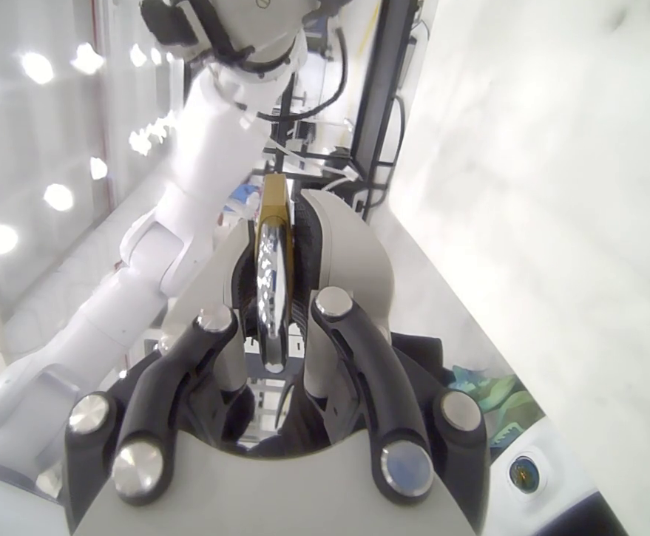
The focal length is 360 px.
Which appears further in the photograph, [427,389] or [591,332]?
[591,332]

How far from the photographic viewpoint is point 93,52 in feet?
12.790

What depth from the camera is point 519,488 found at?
59.0cm

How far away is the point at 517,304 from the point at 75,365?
468mm

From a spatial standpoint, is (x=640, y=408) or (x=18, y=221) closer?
(x=640, y=408)

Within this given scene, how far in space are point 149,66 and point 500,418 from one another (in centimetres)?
558.9

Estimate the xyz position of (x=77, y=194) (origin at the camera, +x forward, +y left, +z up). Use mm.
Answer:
(4273, 3297, 958)

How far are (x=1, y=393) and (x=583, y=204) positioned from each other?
571mm

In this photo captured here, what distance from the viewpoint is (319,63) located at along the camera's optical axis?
12.357 feet

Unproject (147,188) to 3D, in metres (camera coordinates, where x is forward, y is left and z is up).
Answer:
(5.289, 2.831, 1.239)

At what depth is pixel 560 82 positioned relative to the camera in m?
0.235

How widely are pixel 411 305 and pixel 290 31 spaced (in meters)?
1.817

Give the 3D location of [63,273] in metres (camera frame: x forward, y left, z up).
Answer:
(4.182, 3.354, -0.096)

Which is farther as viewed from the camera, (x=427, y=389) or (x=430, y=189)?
(x=430, y=189)

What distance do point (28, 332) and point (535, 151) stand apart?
193.80 inches

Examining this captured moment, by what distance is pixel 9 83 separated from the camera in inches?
117.56

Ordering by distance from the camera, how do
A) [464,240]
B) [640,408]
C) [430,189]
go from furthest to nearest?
[430,189] → [464,240] → [640,408]

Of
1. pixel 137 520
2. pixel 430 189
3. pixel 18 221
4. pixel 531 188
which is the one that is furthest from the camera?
pixel 18 221

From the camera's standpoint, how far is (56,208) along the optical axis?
3.982 meters

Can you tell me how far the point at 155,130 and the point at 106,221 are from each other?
1556 mm

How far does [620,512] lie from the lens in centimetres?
19.1

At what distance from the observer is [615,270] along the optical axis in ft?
0.664

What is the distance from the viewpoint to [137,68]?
171.85 inches
